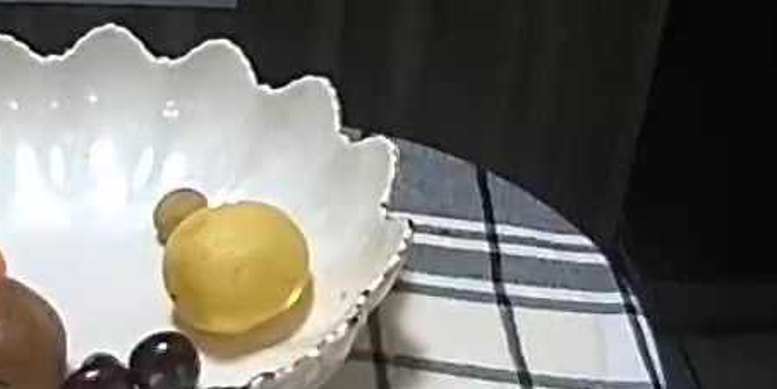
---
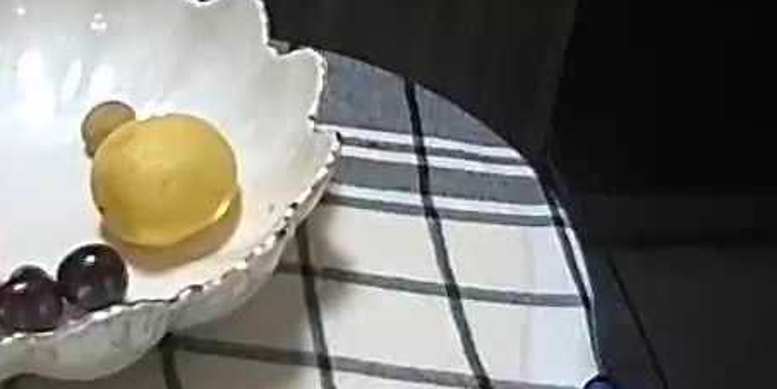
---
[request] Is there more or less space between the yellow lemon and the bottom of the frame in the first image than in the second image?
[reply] less
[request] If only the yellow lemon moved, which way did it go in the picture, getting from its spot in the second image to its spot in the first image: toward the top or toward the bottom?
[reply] toward the bottom
